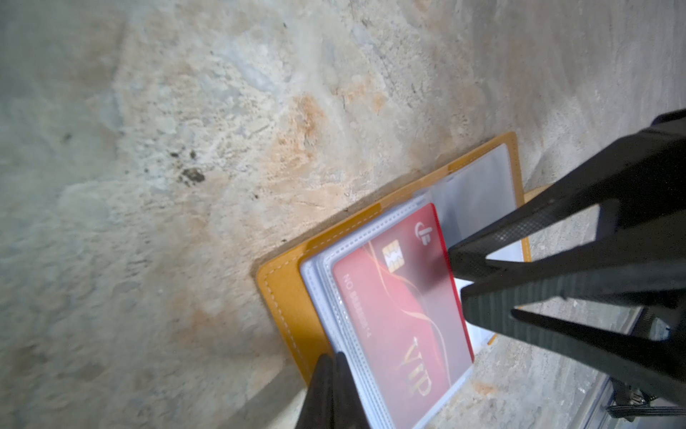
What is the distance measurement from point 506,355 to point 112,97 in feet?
0.784

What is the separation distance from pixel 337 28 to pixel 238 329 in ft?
0.369

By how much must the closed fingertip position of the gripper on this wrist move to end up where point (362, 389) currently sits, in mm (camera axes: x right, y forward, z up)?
(14, 3, -10)

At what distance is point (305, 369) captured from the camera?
9.2cm

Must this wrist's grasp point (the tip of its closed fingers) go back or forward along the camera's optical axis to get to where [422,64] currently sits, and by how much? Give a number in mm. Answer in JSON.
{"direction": "forward", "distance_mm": 20}

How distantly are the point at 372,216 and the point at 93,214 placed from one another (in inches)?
3.61

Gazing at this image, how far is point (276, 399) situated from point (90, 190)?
89mm

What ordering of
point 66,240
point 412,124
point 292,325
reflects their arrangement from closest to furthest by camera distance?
point 66,240 < point 292,325 < point 412,124

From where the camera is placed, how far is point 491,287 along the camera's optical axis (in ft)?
0.279

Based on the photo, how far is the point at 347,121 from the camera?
0.098 m

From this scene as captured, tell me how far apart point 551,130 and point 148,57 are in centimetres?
23.4

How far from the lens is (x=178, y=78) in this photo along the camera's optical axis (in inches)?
2.86

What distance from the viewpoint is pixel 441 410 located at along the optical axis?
0.139m

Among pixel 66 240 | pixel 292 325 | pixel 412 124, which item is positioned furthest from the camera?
pixel 412 124

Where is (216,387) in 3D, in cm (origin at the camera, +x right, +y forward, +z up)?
(-4.0, 8.4, -5.2)

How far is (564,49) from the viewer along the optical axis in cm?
17.0

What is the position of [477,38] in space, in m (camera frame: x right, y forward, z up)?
(0.080, 0.129, 0.096)

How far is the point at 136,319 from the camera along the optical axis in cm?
7.2

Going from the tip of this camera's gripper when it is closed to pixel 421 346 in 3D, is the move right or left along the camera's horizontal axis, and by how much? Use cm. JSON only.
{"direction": "right", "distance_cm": 4.2}

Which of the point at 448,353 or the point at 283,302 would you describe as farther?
the point at 448,353

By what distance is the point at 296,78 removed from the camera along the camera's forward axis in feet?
0.289

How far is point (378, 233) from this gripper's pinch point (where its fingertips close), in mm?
53

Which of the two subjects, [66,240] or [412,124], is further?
[412,124]

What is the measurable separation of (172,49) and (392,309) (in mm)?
113

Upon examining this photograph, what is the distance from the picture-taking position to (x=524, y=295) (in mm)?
80

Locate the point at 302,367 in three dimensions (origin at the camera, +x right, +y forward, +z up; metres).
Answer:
(-0.011, 0.092, -0.050)

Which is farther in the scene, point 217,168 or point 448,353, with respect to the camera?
point 448,353
